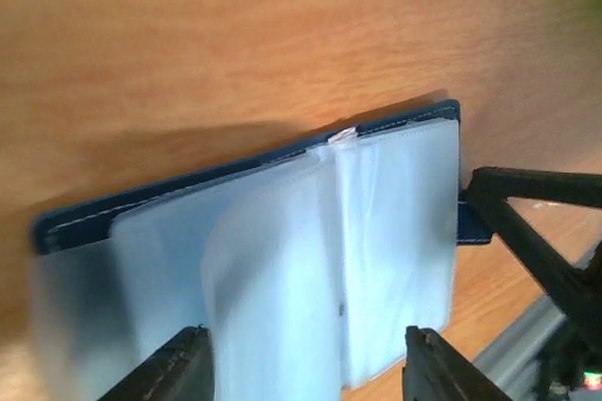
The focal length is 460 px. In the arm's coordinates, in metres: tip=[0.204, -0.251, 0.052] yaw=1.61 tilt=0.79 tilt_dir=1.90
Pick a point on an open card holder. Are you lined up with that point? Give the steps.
Open card holder: pixel (286, 265)
Where the gripper would land if lowered straight down: (231, 305)
Offset right in the image ≈ 0.018 m
Offset up in the image ≈ 0.005 m
Image right, in the arm's axes = (cos(yaw), sin(yaw)) = (cos(1.61), sin(1.61)) = (-0.039, 0.999)
Image up, in the arm's axes = (-sin(yaw), cos(yaw)) = (-0.999, -0.039)
Move = offset right × image right + offset up × image up = 0.018 × (-0.039, 0.999) + 0.005 × (-0.999, -0.039) = (-0.006, 0.018) m
New position = tip + move = (0.204, -0.251) + (-0.006, 0.018) = (0.198, -0.233) m
Length of the move = √((-0.006)² + 0.018²) = 0.019 m
Lined up (within 0.02 m)? 0.019 < 0.02, so yes
